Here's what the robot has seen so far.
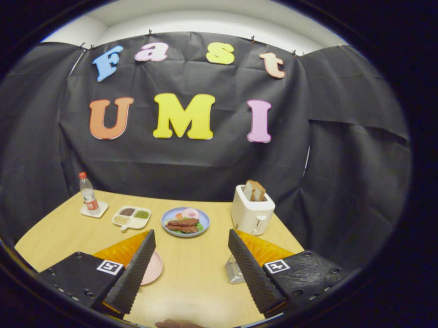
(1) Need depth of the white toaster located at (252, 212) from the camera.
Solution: Its depth is about 48.9 centimetres.
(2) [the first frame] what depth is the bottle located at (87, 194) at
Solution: I'd say 42.7 centimetres.
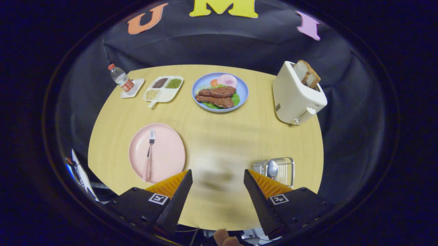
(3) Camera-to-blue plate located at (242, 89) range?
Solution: The depth is 40.4 centimetres.
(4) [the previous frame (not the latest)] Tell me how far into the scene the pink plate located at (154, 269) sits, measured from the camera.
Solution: The depth is 29.0 centimetres.
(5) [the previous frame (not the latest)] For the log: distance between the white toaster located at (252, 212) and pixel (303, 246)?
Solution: I get 80.5 centimetres.
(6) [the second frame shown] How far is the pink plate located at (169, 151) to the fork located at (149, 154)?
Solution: Straight line: 7.4 centimetres.
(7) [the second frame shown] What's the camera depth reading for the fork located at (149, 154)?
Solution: Around 28.0 centimetres.
